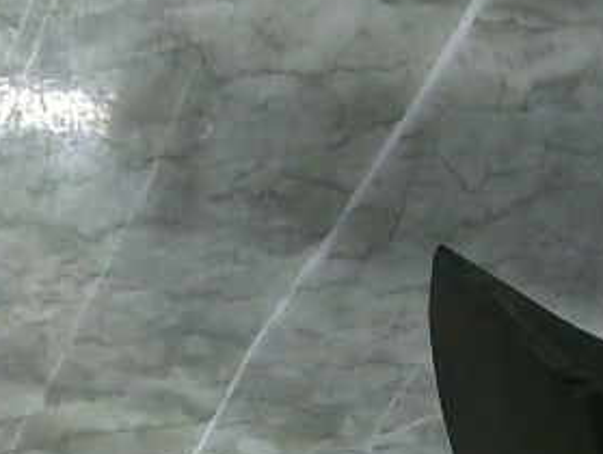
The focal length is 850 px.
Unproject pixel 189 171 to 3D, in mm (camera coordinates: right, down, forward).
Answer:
(-24, -12, 182)

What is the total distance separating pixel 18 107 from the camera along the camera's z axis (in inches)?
7.06

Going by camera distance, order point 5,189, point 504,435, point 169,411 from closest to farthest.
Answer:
point 504,435 < point 5,189 < point 169,411

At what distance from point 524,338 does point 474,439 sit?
0.083 ft

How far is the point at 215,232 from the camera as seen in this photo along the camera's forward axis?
187 mm

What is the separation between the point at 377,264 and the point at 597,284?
46mm

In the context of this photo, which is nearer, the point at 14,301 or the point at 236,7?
the point at 236,7

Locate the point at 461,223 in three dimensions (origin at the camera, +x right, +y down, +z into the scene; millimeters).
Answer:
(33, -1, 182)

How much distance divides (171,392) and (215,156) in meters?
0.062

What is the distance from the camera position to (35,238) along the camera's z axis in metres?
0.192

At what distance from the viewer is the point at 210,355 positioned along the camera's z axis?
7.89 inches

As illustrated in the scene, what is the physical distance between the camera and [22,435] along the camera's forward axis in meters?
0.216

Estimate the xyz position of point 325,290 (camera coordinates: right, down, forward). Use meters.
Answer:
(0.005, 0.014, 0.191)

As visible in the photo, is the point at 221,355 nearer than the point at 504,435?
No

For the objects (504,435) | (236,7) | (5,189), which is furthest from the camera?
(5,189)

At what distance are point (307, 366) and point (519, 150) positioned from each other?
6.9cm

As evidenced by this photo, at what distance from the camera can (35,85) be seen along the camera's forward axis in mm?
177

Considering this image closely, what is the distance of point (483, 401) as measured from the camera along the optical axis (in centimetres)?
12.0

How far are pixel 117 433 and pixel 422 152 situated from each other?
0.104 meters

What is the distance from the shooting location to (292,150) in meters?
0.178

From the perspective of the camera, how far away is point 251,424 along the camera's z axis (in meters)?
0.207

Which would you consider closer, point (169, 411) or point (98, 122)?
point (98, 122)
